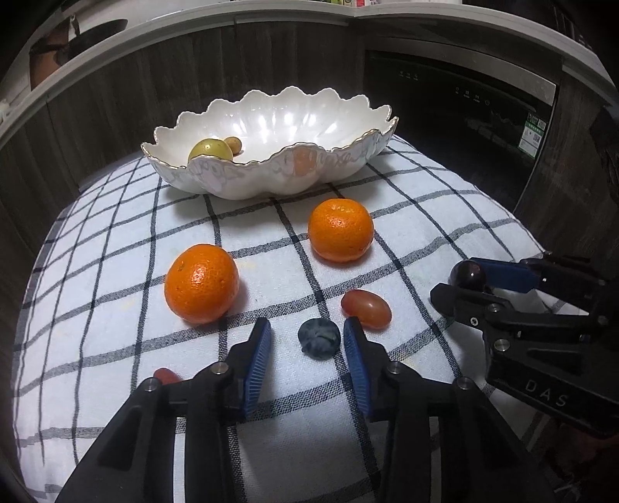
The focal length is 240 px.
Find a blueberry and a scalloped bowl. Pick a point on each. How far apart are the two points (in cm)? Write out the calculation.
Blueberry: at (319, 337), depth: about 11.4 cm
Scalloped bowl: at (364, 152), depth: about 17.1 cm
Difference in the image plane: about 13.1 cm
Depth difference = 17.1 - 11.4 = 5.7 cm
Straight-line distance = sqrt(difference in the image plane^2 + depth difference^2) = sqrt(13.1^2 + 5.7^2) = 14.3 cm
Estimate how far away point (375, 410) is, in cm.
5.9
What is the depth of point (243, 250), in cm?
17.1
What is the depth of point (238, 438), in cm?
8.7
